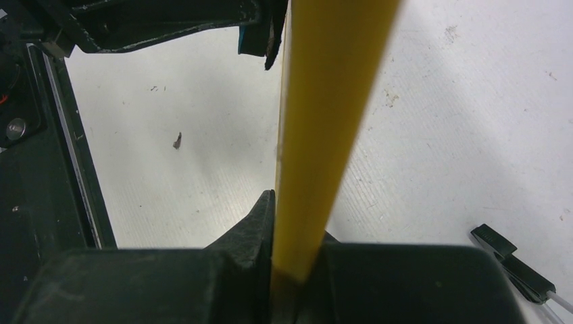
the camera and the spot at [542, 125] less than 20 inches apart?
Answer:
yes
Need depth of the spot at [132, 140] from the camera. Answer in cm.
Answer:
35.9 centimeters
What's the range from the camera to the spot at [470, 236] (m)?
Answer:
0.272 meters
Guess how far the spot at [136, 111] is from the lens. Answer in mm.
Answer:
365 millimeters
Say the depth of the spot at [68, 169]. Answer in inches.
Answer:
14.5 inches
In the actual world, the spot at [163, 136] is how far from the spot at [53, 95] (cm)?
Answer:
18.5 centimeters
